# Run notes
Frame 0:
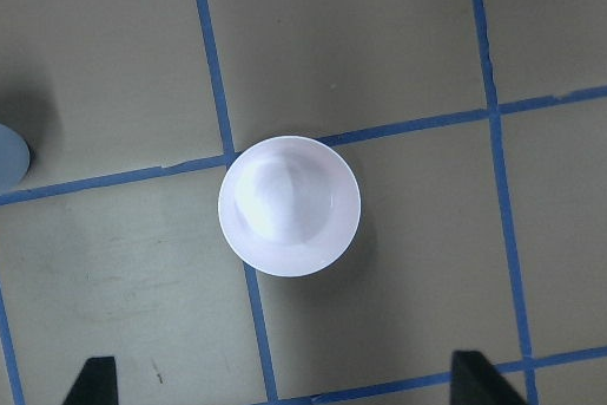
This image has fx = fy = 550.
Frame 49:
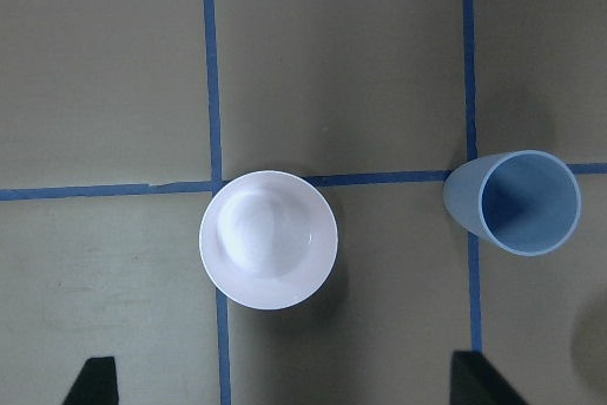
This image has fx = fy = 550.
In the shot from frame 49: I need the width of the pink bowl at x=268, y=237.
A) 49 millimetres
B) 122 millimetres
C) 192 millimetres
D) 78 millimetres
B
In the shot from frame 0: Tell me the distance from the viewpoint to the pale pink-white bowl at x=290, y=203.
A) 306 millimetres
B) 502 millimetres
B
